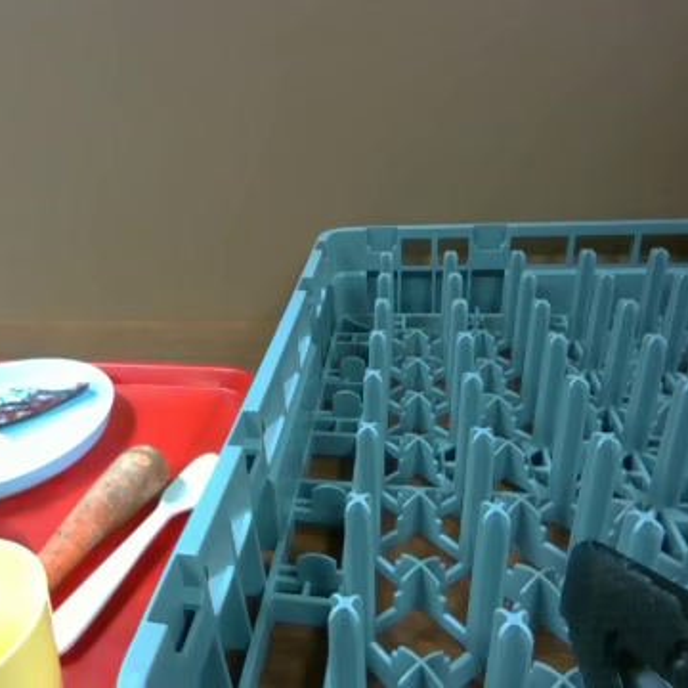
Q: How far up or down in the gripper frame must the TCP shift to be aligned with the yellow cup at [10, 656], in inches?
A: down: 4.3
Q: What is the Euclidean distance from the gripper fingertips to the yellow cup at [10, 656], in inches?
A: 6.1
